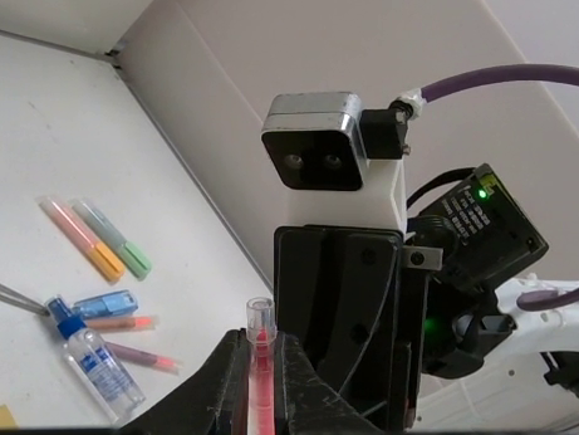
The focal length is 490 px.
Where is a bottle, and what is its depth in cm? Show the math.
Pixel: (87, 350)
Opposite edges: (50, 299), (131, 410)
Apparent size = sqrt((131 - 50)^2 + (410 - 299)^2) = 137 px
Physical size ≈ 12.9 cm
Depth = focal length * physical size / apparent size = 490 * 12.9 / 137 = 46.1 cm
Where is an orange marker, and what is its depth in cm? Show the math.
Pixel: (75, 230)
Opposite edges: (44, 197), (120, 277)
Apparent size = sqrt((120 - 44)^2 + (277 - 197)^2) = 110 px
Physical size ≈ 12.2 cm
Depth = focal length * physical size / apparent size = 490 * 12.2 / 110 = 54.3 cm
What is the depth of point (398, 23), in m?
0.764
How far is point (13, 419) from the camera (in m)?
0.380
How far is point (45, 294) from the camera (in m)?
0.482
